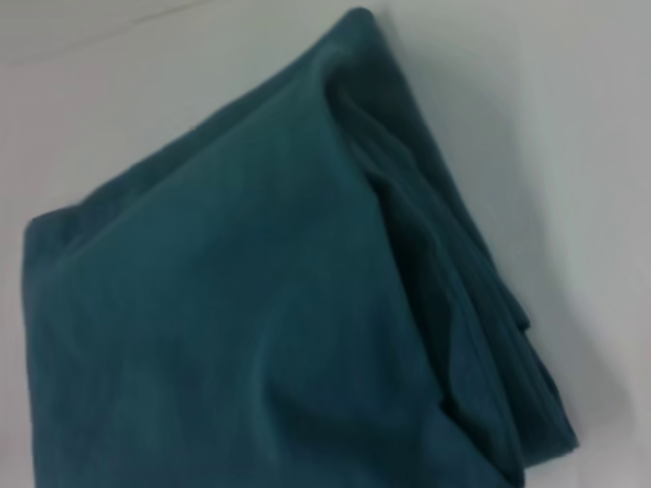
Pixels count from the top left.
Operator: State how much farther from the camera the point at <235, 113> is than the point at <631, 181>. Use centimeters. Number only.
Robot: 11.4
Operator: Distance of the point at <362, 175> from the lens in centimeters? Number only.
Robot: 31.3
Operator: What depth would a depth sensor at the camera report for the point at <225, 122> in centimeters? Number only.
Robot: 37.8
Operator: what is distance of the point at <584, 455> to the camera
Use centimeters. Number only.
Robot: 24.6
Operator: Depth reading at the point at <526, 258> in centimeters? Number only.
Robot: 27.3
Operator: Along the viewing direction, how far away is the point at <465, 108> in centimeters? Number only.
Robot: 30.6
